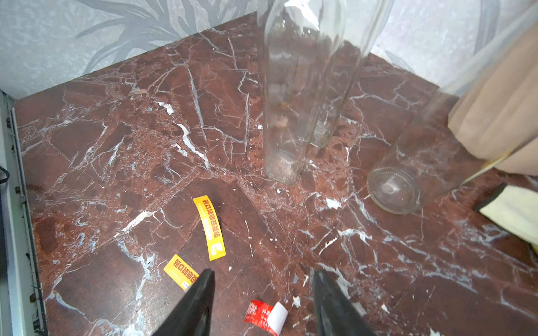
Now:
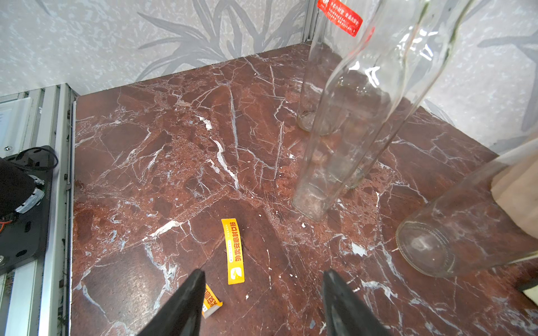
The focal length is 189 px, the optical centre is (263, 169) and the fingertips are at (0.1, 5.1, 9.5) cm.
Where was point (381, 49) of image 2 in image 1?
out of view
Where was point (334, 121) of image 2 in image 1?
[283, 75]
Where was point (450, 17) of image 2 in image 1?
out of view
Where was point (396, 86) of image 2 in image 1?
[332, 19]
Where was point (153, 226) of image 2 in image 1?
[124, 221]
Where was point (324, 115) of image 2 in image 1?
[270, 70]
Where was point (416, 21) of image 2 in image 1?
out of view
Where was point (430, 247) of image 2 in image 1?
[399, 188]
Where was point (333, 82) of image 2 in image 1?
[270, 30]
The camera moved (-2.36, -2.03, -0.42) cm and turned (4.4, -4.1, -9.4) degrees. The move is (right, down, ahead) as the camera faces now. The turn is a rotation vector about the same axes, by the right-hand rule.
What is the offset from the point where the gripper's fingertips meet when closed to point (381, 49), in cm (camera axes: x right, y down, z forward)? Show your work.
Match in image 1: out of view, so can't triangulate
Depth by eye ≈ 12.6 cm
Right of the camera ≈ 7.9 cm
Down from the camera ≈ -7.5 cm
From the fingertips = (right, down, depth) - fingertips = (7.9, -7.5, 12.6) - (0.1, 5.1, 9.5) = (7.8, -12.6, 3.1) cm
Is that point where the fingertips would close? no
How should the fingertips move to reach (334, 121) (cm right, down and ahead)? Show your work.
Match in image 1: (283, 75)
Lens distortion: small, but non-square pixels can throw off triangulation
Depth by eye ≈ 16.1 cm
Right of the camera ≈ 6.1 cm
Down from the camera ≈ -3.8 cm
From the fingertips = (right, down, depth) - fingertips = (6.1, -3.8, 16.1) - (0.1, 5.1, 9.5) = (6.0, -8.9, 6.6) cm
Is that point where the fingertips would close? no
